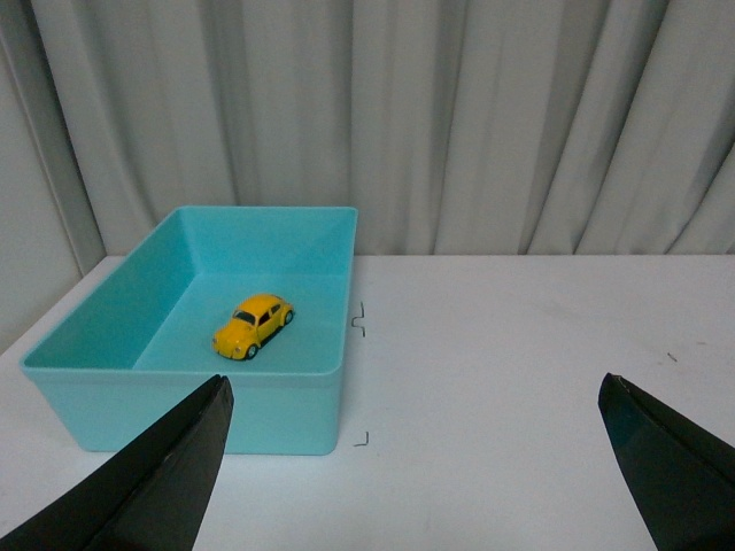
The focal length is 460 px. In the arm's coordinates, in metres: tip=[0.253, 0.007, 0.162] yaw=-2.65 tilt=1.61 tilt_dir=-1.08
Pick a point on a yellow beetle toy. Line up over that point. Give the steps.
Yellow beetle toy: pixel (254, 327)
Spot straight below the gripper: below the picture
Gap right in the picture ≈ -0.119 m
Gap up in the picture ≈ 0.314 m
Picture right, in the arm's axes = (cos(yaw), sin(yaw)) = (cos(-2.65), sin(-2.65)) = (-0.882, -0.472)
Picture up, in the arm's axes = (-sin(yaw), cos(yaw)) = (0.472, -0.882)
Move = gap right × picture right + gap up × picture up = -0.119 × (-0.882, -0.472) + 0.314 × (0.472, -0.882) = (0.253, -0.221) m
New position = tip + move = (0.253, 0.007) + (0.253, -0.221) = (0.506, -0.214) m
Length of the move = √(0.253² + (-0.221)²) = 0.336 m
Lined up already (within 0.02 m)? 0.336 ≥ 0.02, so no
